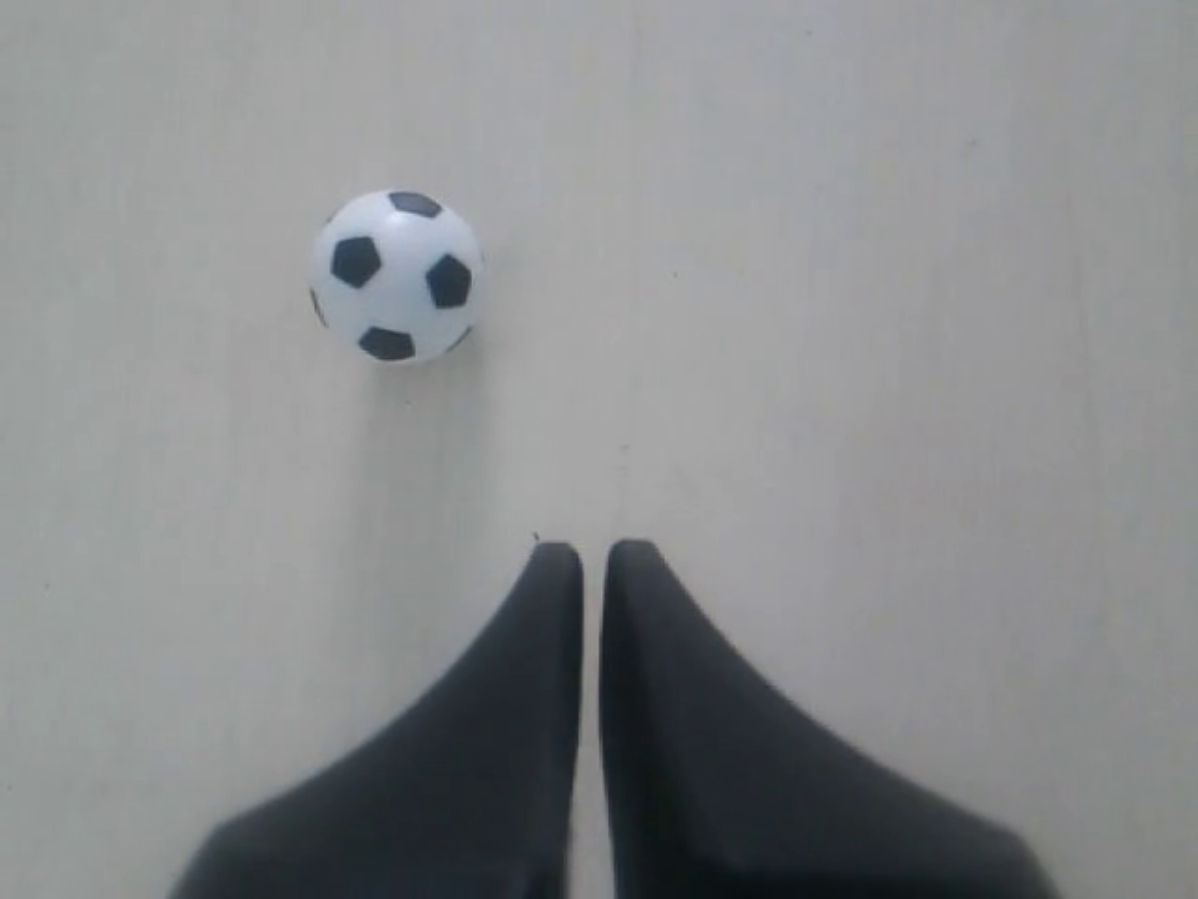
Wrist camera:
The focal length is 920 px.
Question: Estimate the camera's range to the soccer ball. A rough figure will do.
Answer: 7 in

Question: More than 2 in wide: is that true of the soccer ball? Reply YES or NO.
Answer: NO

